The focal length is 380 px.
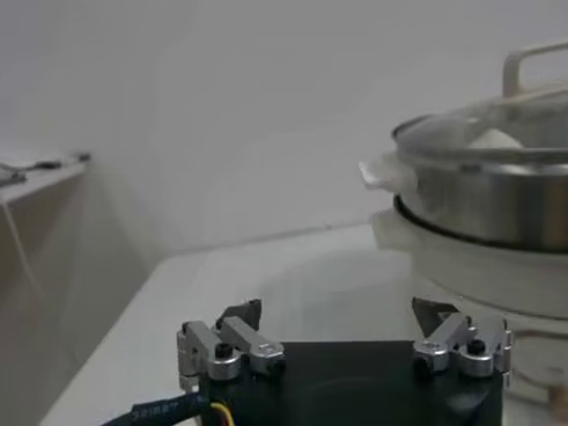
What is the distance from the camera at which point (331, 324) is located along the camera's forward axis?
459mm

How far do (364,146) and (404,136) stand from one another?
1.163ft

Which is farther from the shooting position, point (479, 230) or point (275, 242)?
point (275, 242)

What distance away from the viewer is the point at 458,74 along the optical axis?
657 mm

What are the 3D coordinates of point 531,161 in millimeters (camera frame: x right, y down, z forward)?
(159, -33, 229)

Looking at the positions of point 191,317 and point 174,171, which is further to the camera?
point 174,171

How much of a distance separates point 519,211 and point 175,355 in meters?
0.41

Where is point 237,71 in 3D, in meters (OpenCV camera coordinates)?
(-0.079, -0.248, 0.677)

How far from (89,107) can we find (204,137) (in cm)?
20.6

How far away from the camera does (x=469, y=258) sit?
0.29 metres

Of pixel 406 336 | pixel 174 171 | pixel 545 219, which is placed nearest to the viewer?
pixel 545 219

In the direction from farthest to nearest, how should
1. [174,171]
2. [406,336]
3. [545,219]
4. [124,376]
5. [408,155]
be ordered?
[174,171], [124,376], [406,336], [408,155], [545,219]

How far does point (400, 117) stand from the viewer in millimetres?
686

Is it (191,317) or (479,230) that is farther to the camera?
(191,317)

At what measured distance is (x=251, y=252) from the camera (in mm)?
721

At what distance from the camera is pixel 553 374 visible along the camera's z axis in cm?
26.6

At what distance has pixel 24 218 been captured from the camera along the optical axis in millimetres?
772

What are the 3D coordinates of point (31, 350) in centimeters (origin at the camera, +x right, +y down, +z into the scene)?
(-54.3, 29.7, 86.6)

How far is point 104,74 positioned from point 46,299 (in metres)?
0.47

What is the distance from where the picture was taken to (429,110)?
67.8 centimetres

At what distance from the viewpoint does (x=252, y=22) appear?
652 mm

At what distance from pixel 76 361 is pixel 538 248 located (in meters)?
0.94

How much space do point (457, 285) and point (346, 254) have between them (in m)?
0.33
